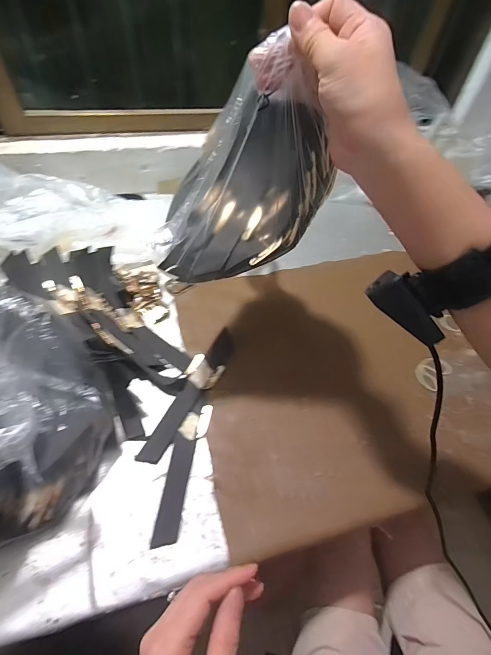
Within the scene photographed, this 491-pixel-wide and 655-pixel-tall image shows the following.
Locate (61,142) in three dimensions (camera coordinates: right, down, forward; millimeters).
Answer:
(-405, -408, 719)

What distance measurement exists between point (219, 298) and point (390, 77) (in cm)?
44.1

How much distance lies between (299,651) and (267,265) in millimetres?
645

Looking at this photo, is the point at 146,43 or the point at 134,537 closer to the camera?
the point at 134,537

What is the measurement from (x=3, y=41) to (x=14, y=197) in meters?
0.338

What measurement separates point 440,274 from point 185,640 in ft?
1.052

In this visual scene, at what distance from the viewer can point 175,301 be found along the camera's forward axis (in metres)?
0.605

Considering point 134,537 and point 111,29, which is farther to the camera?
point 111,29

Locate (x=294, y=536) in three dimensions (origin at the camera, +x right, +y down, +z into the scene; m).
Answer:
(0.058, 0.247, 0.385)

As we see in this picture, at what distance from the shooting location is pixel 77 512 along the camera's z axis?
389 mm

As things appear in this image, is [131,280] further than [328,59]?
Yes

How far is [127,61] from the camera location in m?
0.747

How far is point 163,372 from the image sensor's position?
51.2cm

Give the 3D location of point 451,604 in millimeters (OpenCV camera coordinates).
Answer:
(307, 411, 485)

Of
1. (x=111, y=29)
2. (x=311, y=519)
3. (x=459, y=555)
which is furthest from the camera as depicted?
(x=459, y=555)

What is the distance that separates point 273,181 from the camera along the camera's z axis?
0.391 m

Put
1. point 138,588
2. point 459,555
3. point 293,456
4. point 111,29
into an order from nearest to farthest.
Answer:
point 138,588 → point 293,456 → point 111,29 → point 459,555

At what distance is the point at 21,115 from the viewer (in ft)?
2.229

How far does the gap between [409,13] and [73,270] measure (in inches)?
39.74

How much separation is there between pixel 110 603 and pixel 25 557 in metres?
0.110

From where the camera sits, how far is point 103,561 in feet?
1.182

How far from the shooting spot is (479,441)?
1.580 feet

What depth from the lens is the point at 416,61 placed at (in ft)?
2.809
